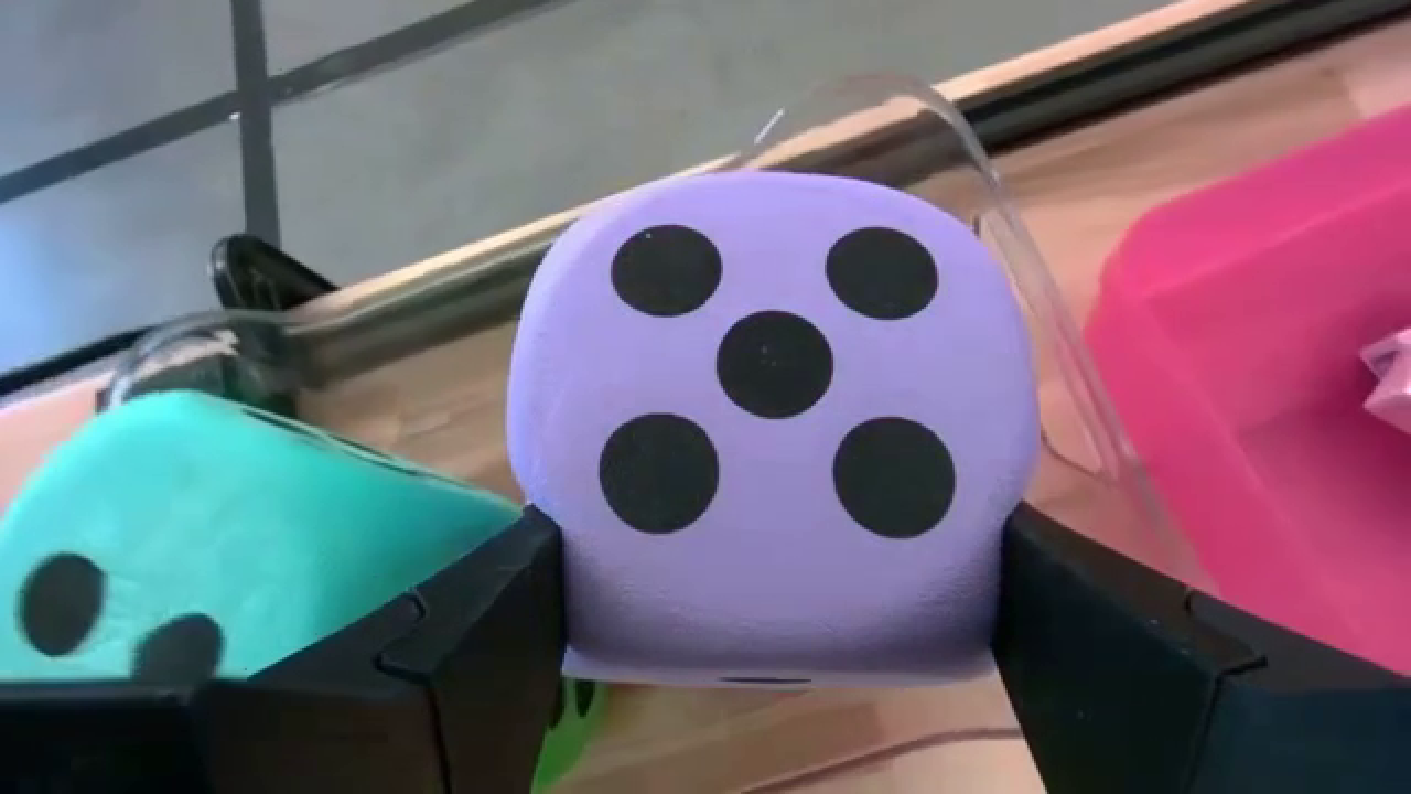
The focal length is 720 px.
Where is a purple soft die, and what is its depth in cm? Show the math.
Pixel: (777, 409)
Edges: (510, 428), (1037, 428)
Size in the image = 1037 - 510 = 527 px
Physical size: about 7.4 cm
Distance from the camera = focal length * physical size / size in the image = 720 * 7.4 / 527 = 10.1 cm
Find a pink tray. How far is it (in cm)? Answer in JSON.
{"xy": [1257, 279], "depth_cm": 26.1}
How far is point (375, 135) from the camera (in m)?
1.456
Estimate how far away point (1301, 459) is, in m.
0.244
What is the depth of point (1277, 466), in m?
0.245
